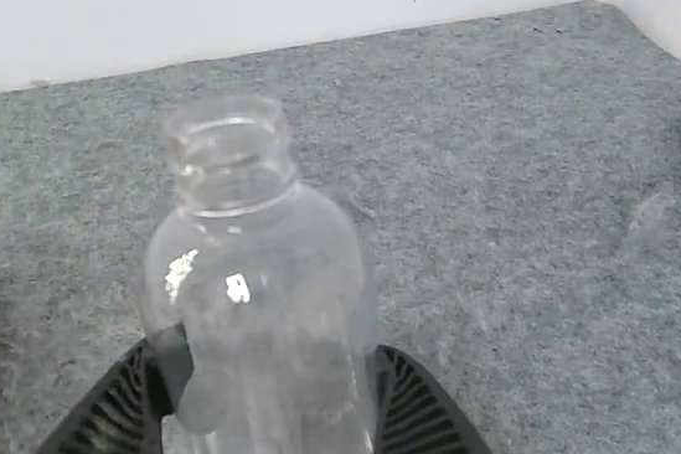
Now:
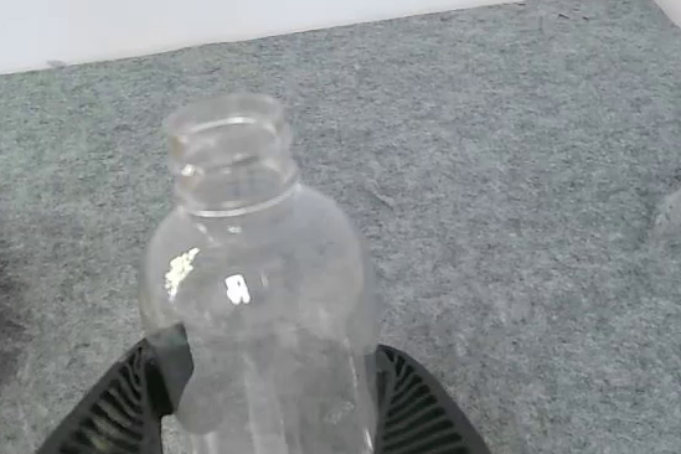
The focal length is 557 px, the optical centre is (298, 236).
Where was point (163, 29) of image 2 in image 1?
[146, 47]
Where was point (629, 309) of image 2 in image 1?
[605, 314]
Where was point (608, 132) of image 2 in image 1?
[582, 142]
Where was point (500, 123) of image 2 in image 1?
[478, 135]
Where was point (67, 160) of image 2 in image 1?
[52, 179]
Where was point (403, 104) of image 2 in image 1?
[384, 118]
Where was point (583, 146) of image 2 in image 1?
[559, 156]
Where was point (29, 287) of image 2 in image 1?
[14, 305]
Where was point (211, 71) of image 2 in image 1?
[194, 88]
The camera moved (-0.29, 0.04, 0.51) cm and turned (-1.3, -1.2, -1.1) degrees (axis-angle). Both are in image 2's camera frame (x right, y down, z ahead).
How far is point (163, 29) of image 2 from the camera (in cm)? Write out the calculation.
Match in image 1: (146, 47)
Lens distortion: small
Without the rotation = (146, 47) rotated by (1.3, 1.2, 1.1) degrees = (161, 31)
Parallax in x = 161 − 163 = -2 px, too small to triangulate
Depth ≈ 46.6 cm
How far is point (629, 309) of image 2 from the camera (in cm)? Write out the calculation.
Match in image 1: (605, 314)
Lens distortion: small
Without the rotation = (605, 314) rotated by (1.3, 1.2, 1.1) degrees = (618, 308)
Parallax in x = 618 − 629 = -11 px
Pixels from centre = 618 − 298 = 320 px
Depth = (focal length × move right − pixels from centre × move ahead) ÷ parallax = (557 × (-0.29) − 320 × 0.51) ÷ (-11) = (-161.53 − 163.2) ÷ (-11) = -324.73 ÷ (-11) = 29.5 cm
